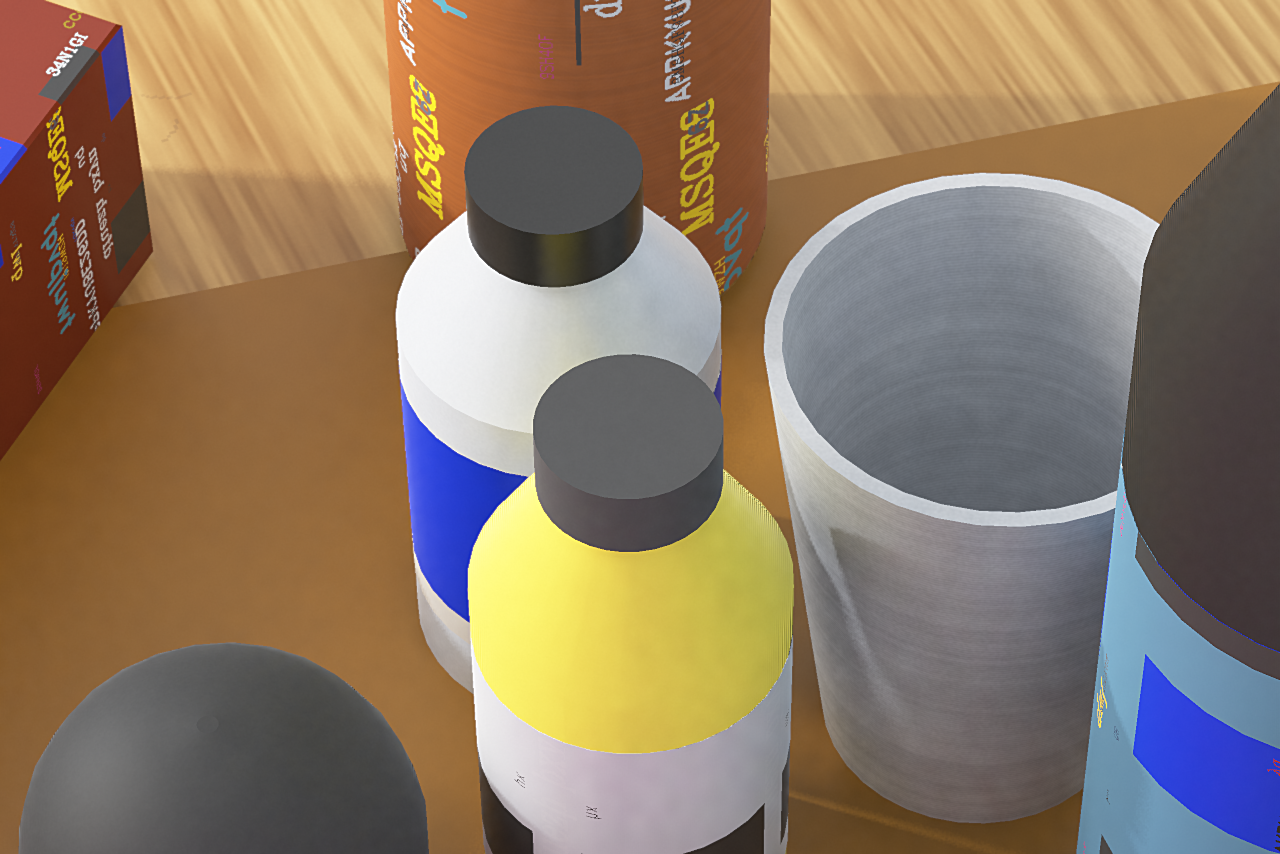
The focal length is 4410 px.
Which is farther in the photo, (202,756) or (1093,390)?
(1093,390)

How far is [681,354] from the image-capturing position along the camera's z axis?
75.4 cm

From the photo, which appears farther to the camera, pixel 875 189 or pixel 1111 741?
pixel 875 189

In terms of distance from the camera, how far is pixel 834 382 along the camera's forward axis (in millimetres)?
773

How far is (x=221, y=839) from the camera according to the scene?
715 millimetres

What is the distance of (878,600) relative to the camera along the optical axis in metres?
0.742

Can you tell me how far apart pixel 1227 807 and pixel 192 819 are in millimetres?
170

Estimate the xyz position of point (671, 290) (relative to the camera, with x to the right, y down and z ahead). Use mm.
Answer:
(5, -23, 754)

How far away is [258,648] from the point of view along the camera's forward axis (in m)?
0.744

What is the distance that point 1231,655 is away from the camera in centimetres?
63.6

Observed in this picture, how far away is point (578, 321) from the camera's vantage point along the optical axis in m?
0.743

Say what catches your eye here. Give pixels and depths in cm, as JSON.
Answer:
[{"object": "bottle", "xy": [632, 631], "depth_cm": 69.8}]

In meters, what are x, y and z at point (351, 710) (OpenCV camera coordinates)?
(-0.048, 0.047, 0.737)

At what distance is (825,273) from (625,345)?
1.47 inches

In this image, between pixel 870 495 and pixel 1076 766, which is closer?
pixel 870 495

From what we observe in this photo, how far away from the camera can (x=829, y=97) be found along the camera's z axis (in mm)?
914

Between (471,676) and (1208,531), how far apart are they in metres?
0.220

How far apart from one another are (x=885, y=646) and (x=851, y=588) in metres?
0.014
